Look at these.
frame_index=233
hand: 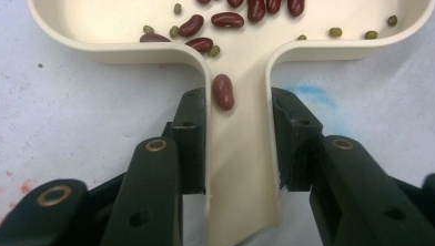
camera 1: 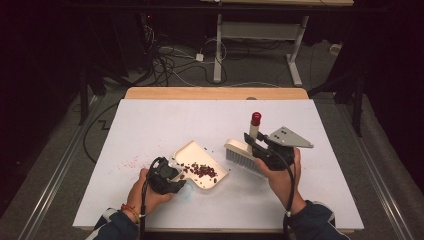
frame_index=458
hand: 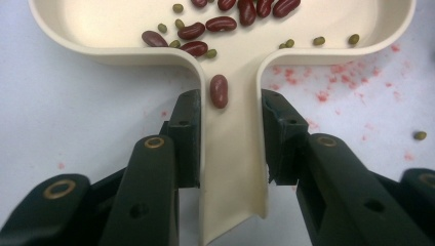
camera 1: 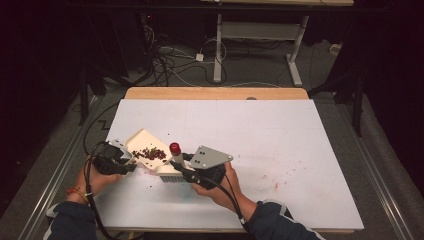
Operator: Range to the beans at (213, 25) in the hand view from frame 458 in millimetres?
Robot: 105mm
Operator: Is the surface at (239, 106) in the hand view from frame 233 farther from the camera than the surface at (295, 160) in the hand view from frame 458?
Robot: yep
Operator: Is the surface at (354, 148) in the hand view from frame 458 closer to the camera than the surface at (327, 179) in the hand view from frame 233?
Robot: nope
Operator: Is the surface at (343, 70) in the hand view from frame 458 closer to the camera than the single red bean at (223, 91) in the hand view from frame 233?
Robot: nope
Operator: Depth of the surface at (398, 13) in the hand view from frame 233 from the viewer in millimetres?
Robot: 107mm
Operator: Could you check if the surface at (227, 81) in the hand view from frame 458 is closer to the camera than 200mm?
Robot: yep
